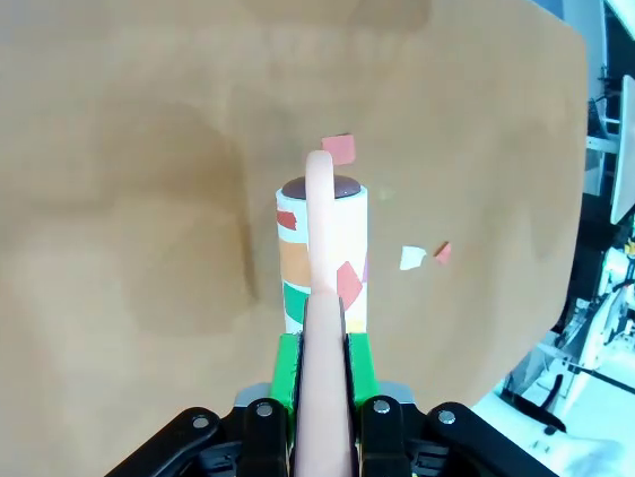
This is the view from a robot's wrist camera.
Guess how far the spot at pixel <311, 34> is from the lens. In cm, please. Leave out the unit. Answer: 24.3
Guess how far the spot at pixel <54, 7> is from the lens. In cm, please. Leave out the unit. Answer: 14.7
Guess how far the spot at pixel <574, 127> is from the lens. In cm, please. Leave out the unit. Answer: 60.3
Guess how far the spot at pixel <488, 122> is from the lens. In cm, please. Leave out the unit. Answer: 40.0
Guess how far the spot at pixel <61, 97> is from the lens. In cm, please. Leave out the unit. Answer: 16.4
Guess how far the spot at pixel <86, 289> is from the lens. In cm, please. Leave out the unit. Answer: 19.3
